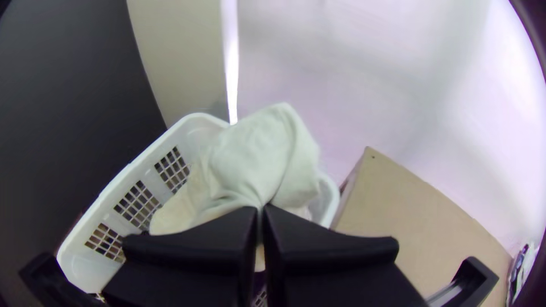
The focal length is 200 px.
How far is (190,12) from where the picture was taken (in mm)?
431

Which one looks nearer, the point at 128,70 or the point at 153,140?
the point at 128,70

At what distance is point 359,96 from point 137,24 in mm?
862

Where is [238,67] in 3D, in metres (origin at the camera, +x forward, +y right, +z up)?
(0.526, -0.060, 0.261)

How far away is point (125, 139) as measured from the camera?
867mm

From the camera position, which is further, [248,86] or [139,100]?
[139,100]

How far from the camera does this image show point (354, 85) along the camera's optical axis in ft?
1.255

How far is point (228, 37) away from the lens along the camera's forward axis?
1.496ft

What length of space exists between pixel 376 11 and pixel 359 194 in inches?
14.20

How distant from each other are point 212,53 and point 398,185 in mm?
608

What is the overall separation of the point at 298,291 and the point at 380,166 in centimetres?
44.5

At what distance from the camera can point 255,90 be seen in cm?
56.0

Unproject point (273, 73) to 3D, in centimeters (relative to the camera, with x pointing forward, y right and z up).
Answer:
(48.0, 3.8, 22.0)

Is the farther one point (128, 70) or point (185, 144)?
point (128, 70)

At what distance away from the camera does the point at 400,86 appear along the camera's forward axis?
0.314m

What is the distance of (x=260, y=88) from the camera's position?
544 mm

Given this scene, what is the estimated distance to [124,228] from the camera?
388mm
